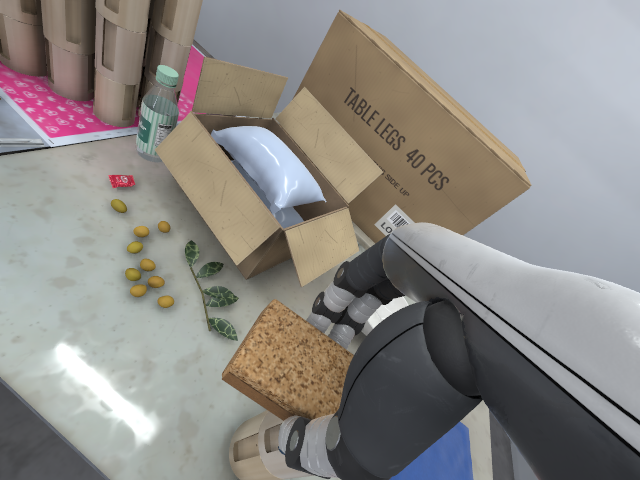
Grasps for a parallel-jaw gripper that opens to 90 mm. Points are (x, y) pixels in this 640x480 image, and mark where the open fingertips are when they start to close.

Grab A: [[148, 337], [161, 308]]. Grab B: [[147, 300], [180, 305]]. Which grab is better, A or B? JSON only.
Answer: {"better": "B", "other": "finger_hits_object"}

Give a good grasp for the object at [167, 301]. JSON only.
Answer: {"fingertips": [[159, 315], [168, 292]]}

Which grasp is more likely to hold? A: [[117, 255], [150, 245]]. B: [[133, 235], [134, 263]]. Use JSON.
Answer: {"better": "A", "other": "blocked"}

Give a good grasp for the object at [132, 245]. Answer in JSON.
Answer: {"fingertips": [[125, 241], [144, 257]]}

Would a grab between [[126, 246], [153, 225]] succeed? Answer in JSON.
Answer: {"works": false, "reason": "blocked"}

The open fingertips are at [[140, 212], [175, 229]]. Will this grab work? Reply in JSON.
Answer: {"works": false, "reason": "misses"}

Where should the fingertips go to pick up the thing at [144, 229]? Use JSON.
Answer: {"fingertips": [[130, 225], [151, 243]]}

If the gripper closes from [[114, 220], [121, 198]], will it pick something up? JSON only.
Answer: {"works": true}

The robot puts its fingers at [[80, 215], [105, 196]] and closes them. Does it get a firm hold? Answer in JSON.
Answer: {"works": false, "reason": "misses"}

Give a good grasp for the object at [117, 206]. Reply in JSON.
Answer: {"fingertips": [[99, 203], [136, 213]]}

